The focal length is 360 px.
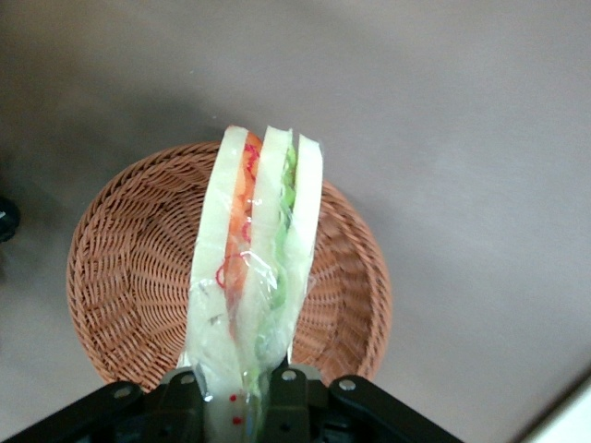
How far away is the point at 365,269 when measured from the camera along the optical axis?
0.978 feet

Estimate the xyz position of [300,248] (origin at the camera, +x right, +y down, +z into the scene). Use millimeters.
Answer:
(1, 9, 144)

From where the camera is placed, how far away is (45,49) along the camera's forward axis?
1.078 feet

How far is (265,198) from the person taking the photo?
15.0 cm

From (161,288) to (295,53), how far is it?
25.8 centimetres

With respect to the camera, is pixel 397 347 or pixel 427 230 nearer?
pixel 427 230

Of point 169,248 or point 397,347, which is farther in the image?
point 397,347

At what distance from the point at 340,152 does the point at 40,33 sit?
0.966ft

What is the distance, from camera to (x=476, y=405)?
15.11 inches

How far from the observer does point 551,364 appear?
365mm

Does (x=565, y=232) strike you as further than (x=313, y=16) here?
Yes

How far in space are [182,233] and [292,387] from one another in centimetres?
26.3

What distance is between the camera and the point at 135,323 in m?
0.373

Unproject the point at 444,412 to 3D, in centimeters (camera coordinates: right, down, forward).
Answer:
(16.0, 20.3, 38.9)

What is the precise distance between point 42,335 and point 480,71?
0.525 meters

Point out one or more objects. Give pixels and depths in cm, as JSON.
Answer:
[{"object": "basket", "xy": [119, 278], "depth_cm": 35.6}, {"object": "sandwich", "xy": [258, 278], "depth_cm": 13.4}]

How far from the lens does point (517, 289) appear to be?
1.145 ft

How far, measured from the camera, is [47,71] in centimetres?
33.3
